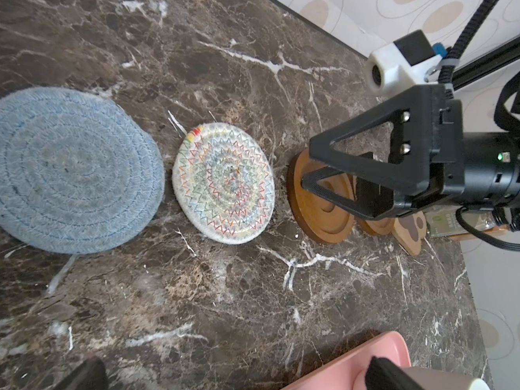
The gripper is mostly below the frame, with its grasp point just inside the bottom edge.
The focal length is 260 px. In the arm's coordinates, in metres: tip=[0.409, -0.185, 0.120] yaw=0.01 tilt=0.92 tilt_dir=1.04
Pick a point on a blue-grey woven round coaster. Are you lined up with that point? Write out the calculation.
Blue-grey woven round coaster: at (66, 172)
Going straight down, the gripper lands at: (146, 343)
Offset right in the image ≈ -0.061 m
Offset up in the image ≈ 0.099 m
Image right, in the arm's axes = (cos(yaw), sin(yaw)) = (cos(0.01), sin(0.01)) = (1.000, 0.010)
Image up, in the arm's axes = (-sin(yaw), cos(yaw)) = (-0.010, 1.000)
Move = offset right × image right + offset up × image up = -0.061 × (1.000, 0.010) + 0.099 × (-0.010, 1.000) = (-0.062, 0.098) m
Goal = tip + move = (0.409, -0.185) + (-0.062, 0.098) = (0.347, -0.087) m
Distance to move = √((-0.062)² + 0.098²) = 0.116 m
Lined up (within 0.02 m)? 0.116 ≥ 0.02, so no
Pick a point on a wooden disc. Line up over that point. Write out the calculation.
Wooden disc: at (325, 221)
Going straight down, the gripper lands at: (146, 343)
Offset right in the image ≈ 0.190 m
Offset up in the image ≈ 0.108 m
Image right, in the arm's axes = (cos(yaw), sin(yaw)) = (cos(0.01), sin(0.01)) = (1.000, 0.010)
Image up, in the arm's axes = (-sin(yaw), cos(yaw)) = (-0.010, 1.000)
Move = offset right × image right + offset up × image up = 0.190 × (1.000, 0.010) + 0.108 × (-0.010, 1.000) = (0.189, 0.110) m
Goal = tip + move = (0.409, -0.185) + (0.189, 0.110) = (0.598, -0.075) m
Distance to move = √(0.189² + 0.110²) = 0.219 m
Lined up before the move (within 0.02 m)? 0.219 ≥ 0.02, so no
